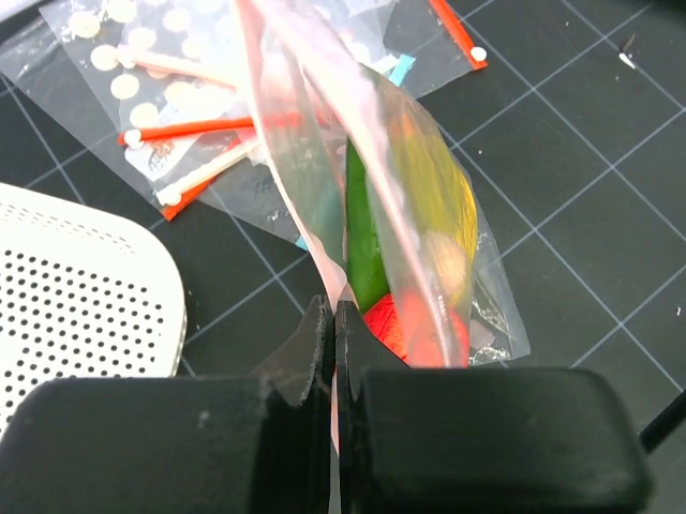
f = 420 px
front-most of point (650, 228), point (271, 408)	point (271, 408)
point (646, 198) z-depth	39 cm
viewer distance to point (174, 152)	40 cm
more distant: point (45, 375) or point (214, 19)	point (214, 19)
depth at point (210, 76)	41 cm
